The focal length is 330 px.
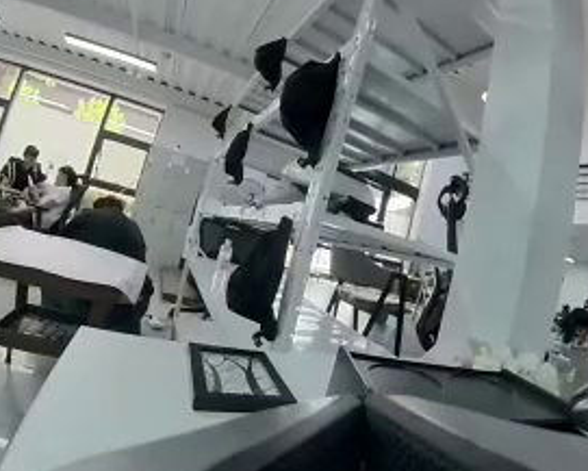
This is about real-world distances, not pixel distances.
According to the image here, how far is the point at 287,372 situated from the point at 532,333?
649 mm

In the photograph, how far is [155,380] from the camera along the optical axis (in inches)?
13.89

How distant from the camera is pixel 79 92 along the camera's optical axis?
4.48 metres

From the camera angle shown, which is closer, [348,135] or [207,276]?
[348,135]

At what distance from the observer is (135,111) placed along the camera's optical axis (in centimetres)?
467.5

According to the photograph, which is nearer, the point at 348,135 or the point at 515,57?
the point at 515,57

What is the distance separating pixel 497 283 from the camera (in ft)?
2.28

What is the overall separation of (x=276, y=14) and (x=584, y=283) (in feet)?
23.15

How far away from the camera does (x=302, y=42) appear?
4.779 ft

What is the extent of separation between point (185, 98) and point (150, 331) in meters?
3.68

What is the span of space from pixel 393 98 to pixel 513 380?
849 mm

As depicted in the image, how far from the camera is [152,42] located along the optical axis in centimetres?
352.9

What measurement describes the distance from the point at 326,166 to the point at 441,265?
0.56 m

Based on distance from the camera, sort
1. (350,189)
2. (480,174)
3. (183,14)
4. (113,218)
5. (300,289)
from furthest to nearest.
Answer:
1. (183,14)
2. (113,218)
3. (350,189)
4. (480,174)
5. (300,289)

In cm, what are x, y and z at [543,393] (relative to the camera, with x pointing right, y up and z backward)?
(28.5, -19.2, -29.2)

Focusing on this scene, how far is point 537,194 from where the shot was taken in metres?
0.65

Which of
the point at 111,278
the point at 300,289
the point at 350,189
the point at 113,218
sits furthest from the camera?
the point at 113,218

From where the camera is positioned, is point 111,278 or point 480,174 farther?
point 111,278

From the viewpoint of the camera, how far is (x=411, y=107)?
3.105 ft

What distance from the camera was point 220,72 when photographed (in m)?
4.09

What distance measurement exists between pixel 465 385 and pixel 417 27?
892 millimetres

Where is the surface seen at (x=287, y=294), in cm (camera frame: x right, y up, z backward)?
(-1.6, -12.4, -69.4)

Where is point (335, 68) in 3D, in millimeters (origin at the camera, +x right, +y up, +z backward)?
(87, 400, -730)
